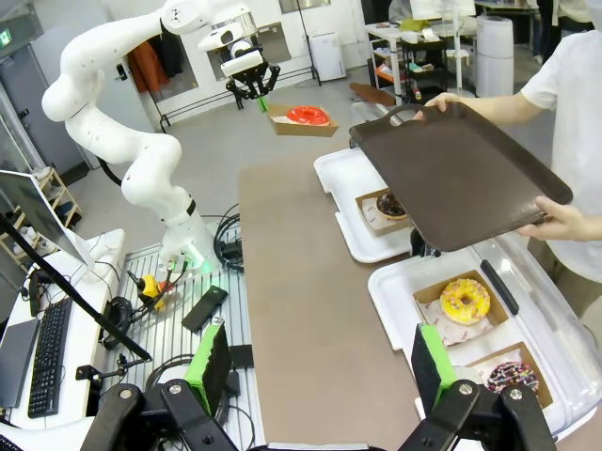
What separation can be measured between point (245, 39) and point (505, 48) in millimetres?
3043

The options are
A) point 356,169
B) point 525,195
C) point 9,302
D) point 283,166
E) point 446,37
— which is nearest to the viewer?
point 525,195

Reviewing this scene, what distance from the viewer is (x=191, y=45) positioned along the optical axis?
141.32 inches

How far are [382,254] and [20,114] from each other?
16.810ft

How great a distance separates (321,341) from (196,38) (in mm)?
4115

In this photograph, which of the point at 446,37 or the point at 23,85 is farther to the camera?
the point at 23,85

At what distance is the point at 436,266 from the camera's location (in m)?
0.67

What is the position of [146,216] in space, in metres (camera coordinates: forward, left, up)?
(2.730, 1.337, 0.146)

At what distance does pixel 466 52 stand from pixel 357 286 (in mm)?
3129

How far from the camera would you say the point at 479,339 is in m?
0.53

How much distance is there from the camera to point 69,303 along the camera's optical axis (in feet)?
3.13

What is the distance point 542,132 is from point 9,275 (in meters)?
4.92

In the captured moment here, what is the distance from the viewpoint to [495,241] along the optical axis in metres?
0.67

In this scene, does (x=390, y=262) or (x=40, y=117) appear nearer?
(x=390, y=262)

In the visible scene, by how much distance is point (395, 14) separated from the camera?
3241 millimetres

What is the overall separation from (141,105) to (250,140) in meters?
1.60

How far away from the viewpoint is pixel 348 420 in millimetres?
503

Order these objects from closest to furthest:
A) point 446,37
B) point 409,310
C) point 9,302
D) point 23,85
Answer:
point 409,310, point 9,302, point 446,37, point 23,85

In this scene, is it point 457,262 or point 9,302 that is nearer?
point 457,262

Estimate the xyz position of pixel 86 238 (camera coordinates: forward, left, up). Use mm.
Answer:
(2758, 2020, -44)

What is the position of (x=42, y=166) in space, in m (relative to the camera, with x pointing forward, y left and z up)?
(3.623, 3.516, 0.907)

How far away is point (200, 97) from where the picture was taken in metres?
4.05

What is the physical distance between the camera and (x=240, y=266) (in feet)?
3.29
